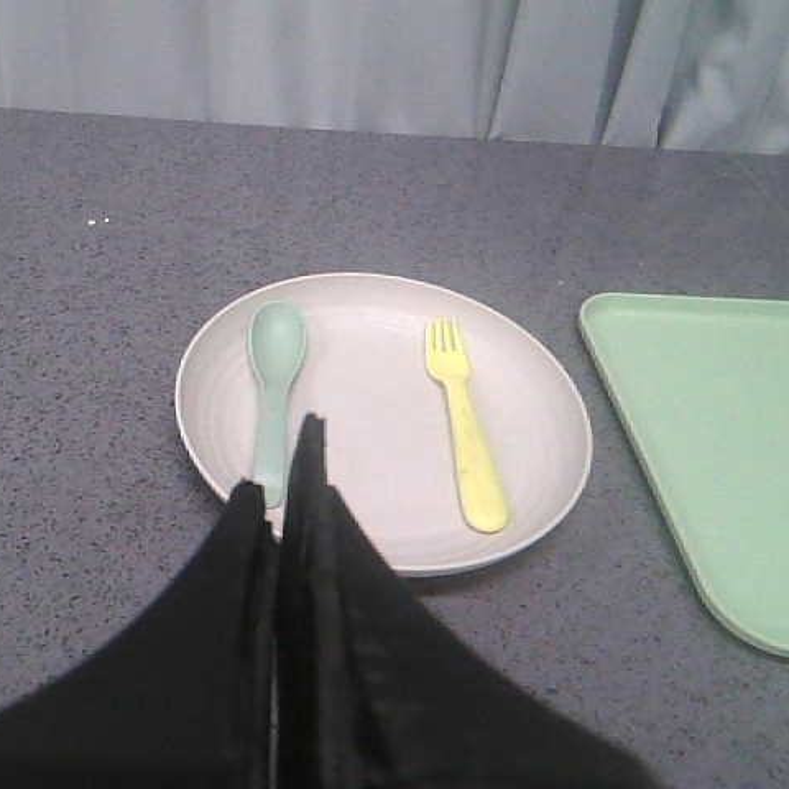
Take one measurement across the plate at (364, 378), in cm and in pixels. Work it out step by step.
Real span: about 22.1 cm
Edge pixels: (196, 336), (577, 494)
Span in the image = sqrt((577 - 196)^2 + (494 - 336)^2) = 412 px
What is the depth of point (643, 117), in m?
0.75
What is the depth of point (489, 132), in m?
0.76
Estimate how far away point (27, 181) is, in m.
0.64
